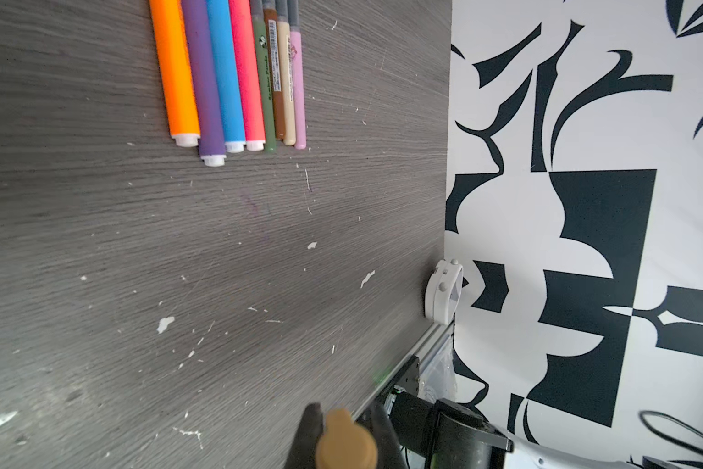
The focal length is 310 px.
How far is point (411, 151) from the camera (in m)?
0.443
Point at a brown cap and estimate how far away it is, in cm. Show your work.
Location: (346, 454)
Opposite edges: (315, 449), (376, 461)
Size in the image = √((376 − 315)² + (461 − 449)²) = 62 px
Actual size ≈ 1.4 cm
Depth = focal length × actual size / size in the image = 310 × 1.4 / 62 = 7.0 cm
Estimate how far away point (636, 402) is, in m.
0.526
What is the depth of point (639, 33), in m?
0.440
